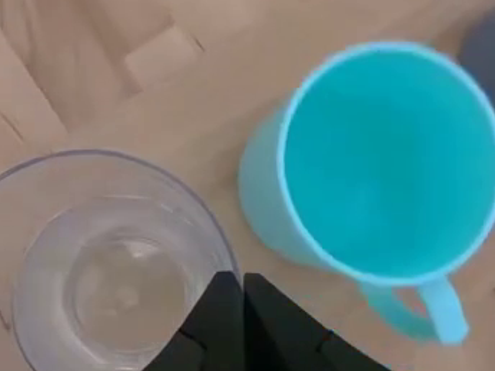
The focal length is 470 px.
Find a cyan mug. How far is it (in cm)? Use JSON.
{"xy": [374, 163], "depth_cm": 23.6}
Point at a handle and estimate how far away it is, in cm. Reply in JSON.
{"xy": [442, 328], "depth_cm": 17.4}
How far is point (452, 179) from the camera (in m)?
0.19
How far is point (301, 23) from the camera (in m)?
0.25
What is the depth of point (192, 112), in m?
0.24
